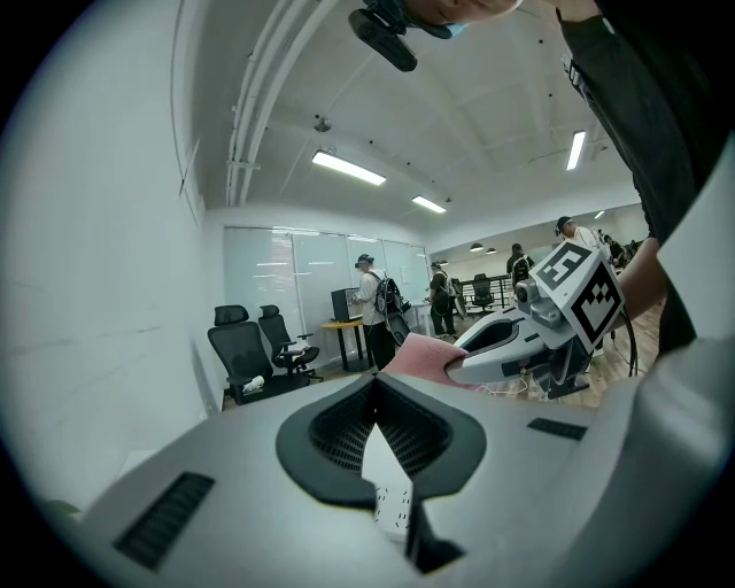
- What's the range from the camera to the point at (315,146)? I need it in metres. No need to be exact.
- approximately 2.2 m
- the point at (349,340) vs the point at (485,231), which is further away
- the point at (485,231)
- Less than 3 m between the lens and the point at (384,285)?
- yes
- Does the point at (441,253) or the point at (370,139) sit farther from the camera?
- the point at (441,253)
